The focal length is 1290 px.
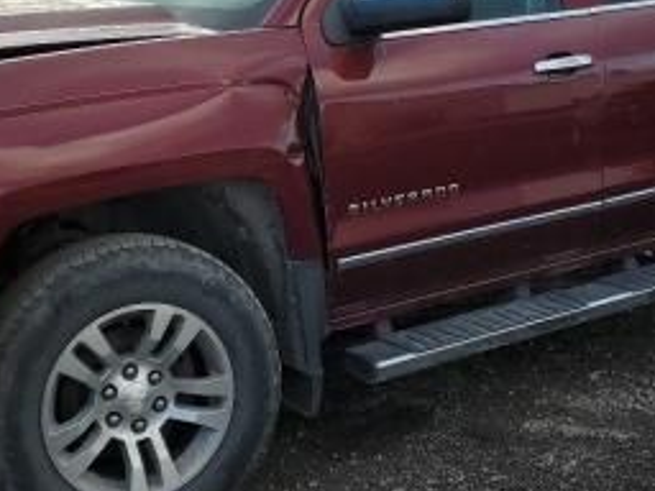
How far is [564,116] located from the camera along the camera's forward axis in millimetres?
4242

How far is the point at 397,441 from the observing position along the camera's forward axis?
4.27 metres

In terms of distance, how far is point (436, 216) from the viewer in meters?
4.02

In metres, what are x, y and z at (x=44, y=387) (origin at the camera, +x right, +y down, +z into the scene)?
(-0.72, 0.36, 3.31)

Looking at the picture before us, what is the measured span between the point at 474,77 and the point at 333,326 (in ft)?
2.91

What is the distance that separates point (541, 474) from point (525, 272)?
70cm

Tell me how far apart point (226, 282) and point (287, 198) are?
13.6 inches

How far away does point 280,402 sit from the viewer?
3.86 meters

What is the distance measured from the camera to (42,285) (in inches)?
129

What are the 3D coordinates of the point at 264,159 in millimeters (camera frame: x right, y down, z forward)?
(-176, -242, 3606)

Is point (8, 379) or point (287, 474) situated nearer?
point (8, 379)

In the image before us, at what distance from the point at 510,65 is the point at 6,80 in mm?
1657

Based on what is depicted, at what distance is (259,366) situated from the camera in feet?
11.9

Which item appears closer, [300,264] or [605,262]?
[300,264]

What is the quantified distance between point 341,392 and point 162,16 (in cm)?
159

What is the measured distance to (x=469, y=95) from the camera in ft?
13.1

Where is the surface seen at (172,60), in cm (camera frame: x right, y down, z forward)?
(-42, -50, 344)

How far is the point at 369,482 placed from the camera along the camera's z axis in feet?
13.1

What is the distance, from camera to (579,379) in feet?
15.6

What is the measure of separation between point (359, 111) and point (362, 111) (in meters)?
0.01

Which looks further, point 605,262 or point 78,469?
point 605,262
